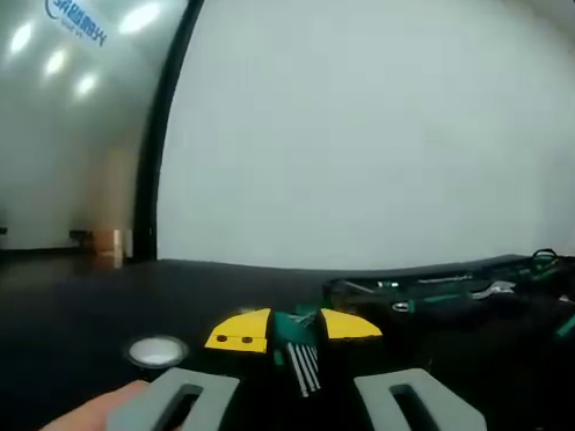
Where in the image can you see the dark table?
(38,307)

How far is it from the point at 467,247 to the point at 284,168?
0.60 m

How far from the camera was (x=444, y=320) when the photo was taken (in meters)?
0.18

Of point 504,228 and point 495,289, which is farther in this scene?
point 504,228

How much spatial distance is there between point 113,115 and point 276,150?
1.509 ft

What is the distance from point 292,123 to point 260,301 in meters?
0.49

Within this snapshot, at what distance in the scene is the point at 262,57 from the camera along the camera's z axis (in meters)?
0.65

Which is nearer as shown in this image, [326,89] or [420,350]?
[420,350]

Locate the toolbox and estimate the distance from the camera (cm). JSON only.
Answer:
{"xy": [466, 298], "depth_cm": 21.6}

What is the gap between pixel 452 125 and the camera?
0.61 metres

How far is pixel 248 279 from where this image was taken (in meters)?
0.47

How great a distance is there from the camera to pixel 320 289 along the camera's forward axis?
0.41 metres

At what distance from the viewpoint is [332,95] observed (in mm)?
634

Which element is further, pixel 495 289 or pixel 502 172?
pixel 502 172

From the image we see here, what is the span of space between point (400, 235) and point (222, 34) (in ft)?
2.87

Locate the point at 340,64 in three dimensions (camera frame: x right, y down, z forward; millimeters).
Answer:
(157, -459, 634)

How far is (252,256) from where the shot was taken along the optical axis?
0.64 metres

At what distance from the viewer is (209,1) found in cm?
67.7

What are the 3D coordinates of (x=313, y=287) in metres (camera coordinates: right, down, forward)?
(0.045, 0.128, 0.421)

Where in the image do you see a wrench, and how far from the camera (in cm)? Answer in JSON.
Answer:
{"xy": [496, 290], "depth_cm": 21.9}
